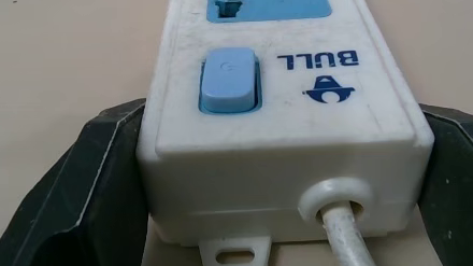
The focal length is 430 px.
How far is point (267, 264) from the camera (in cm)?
8.9
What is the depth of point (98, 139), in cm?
7.2
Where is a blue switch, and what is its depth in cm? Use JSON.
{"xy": [229, 73], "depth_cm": 8.4}
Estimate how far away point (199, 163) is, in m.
0.075
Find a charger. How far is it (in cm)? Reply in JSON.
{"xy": [284, 122], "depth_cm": 7.8}
